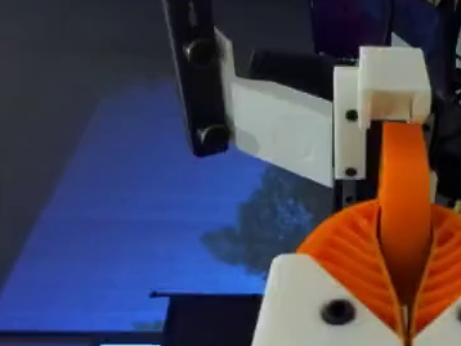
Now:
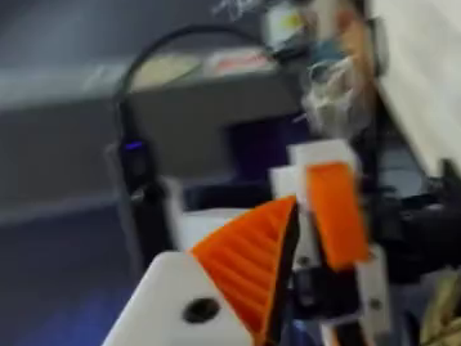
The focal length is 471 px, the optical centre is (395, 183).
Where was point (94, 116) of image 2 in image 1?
out of view
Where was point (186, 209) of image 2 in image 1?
[238, 73]
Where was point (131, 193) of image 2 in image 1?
[184, 46]
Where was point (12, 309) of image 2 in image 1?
[91, 84]
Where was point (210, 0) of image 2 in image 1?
out of view
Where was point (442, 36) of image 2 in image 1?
out of view
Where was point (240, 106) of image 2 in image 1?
out of view
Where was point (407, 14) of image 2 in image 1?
out of view
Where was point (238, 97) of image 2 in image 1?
out of view
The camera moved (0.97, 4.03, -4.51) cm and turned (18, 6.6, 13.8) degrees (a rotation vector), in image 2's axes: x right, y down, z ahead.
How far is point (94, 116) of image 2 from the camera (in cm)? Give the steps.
In image 1: out of view, so can't triangulate
Depth ≈ 294.2 cm
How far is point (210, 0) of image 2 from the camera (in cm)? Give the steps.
In image 1: out of view, so can't triangulate
Depth ≈ 405.5 cm
